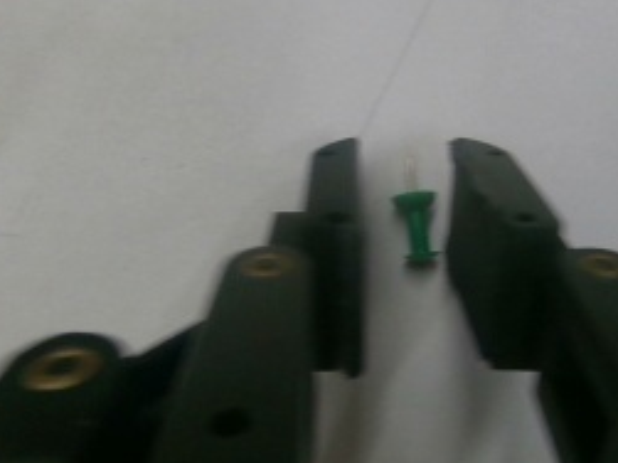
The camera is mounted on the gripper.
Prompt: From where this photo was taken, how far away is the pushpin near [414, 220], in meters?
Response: 0.107 m

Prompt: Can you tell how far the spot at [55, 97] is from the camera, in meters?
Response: 0.122 m

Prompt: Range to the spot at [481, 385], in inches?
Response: 4.0 in

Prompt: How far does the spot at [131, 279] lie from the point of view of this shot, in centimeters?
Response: 11.2 cm

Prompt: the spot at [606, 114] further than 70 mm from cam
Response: yes

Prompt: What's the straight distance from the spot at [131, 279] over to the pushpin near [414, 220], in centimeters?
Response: 5.8 cm

